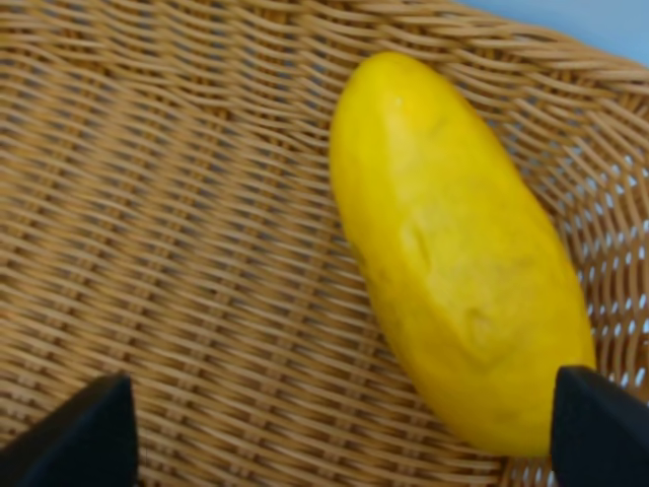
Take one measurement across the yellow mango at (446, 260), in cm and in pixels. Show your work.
Actual span ≈ 5.4 cm
Opposite edges: (370, 297), (545, 214)
Span in the image = √((545 - 370)² + (297 - 214)²) = 194 px
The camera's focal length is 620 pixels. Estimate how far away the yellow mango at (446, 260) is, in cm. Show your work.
Depth = focal length · actual span / span in the image = 620 · 5.4 / 194 = 17.3 cm
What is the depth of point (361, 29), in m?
0.192
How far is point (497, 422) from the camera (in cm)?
16.6
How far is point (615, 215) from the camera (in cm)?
20.0
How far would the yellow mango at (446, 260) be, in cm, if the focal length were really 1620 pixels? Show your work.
Depth = focal length · actual span / span in the image = 1620 · 5.4 / 194 = 45.1 cm
